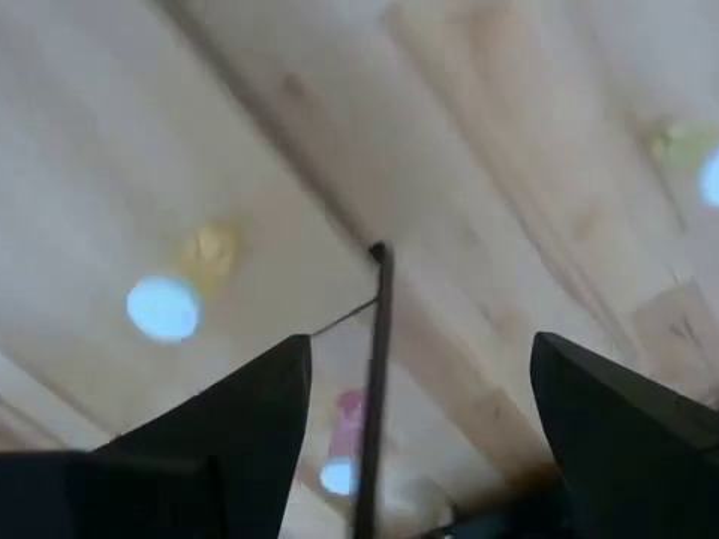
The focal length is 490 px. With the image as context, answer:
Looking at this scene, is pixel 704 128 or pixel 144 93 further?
pixel 704 128

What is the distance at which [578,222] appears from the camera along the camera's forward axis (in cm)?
26.3

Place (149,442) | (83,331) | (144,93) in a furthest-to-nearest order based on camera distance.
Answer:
(83,331)
(144,93)
(149,442)

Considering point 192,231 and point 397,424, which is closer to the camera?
point 192,231

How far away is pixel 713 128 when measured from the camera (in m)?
0.23

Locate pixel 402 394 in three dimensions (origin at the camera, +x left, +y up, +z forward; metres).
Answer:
(-0.030, -0.086, 0.333)

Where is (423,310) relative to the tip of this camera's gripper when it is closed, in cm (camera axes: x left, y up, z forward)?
(-2.5, -0.6, 19.0)

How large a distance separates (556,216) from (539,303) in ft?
0.19

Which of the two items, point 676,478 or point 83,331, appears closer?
point 676,478

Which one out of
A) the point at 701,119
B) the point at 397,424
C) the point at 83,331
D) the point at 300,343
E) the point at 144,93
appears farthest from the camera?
the point at 397,424

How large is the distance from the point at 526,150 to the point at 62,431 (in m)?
0.39

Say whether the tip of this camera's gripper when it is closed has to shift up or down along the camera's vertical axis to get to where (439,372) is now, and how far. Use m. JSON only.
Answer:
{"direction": "down", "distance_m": 0.049}

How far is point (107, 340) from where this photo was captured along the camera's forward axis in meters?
0.27

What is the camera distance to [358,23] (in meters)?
0.23

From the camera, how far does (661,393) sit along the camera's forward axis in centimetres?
7.3

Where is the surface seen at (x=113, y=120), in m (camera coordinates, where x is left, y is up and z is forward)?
(0.106, 0.064, 0.212)

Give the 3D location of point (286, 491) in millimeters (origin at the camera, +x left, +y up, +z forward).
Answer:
(13, -41, 90)

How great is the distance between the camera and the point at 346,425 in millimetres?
352

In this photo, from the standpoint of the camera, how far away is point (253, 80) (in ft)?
0.79

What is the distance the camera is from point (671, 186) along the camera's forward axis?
0.25 meters

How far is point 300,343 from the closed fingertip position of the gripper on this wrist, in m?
0.03

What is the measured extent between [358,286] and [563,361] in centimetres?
16.1

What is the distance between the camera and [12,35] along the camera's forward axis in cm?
19.8

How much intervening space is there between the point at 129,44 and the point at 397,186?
138 mm

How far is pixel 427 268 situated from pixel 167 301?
0.15 meters

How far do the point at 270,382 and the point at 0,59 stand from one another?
210 mm

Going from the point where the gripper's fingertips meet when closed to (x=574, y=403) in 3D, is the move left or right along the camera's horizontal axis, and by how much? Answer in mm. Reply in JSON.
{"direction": "right", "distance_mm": 25}
